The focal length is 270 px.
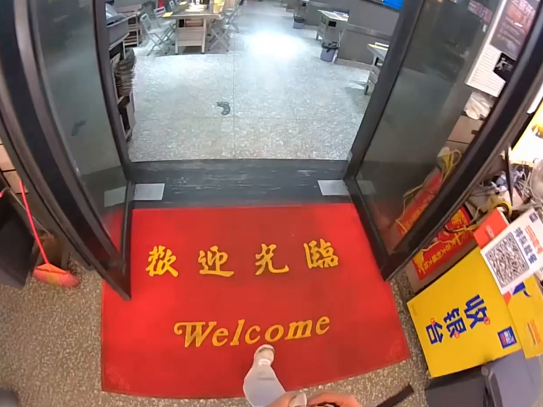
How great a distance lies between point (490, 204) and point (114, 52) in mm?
2816

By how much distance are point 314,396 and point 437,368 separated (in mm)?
1266

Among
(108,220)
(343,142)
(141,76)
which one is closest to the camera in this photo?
(108,220)

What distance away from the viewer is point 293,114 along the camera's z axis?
2836mm

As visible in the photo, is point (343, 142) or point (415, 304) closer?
point (415, 304)

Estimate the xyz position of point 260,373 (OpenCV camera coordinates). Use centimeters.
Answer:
(-6.5, 75.9, 104.7)

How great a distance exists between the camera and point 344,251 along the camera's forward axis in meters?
1.75

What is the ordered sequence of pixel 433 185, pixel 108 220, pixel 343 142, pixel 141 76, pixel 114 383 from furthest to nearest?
pixel 141 76, pixel 343 142, pixel 108 220, pixel 433 185, pixel 114 383

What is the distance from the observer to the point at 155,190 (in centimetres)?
185.9

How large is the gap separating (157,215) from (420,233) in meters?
1.64

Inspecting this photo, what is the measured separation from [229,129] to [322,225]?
4.128 ft

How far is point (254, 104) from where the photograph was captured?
2881 mm

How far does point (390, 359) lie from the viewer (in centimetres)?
132.1

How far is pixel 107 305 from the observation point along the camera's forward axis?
50.78 inches

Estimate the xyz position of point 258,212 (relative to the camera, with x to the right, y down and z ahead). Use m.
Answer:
(-0.088, 0.062, 1.910)

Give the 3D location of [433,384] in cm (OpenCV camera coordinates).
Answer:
(93.9, 109.8, 113.7)

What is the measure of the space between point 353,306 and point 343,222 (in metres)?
0.63

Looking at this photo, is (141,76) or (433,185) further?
(141,76)

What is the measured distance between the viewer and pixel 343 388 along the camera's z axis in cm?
120.5

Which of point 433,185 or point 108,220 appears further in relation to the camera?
point 108,220

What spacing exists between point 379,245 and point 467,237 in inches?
25.16

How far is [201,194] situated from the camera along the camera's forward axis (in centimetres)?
190.5

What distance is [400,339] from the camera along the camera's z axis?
4.580ft
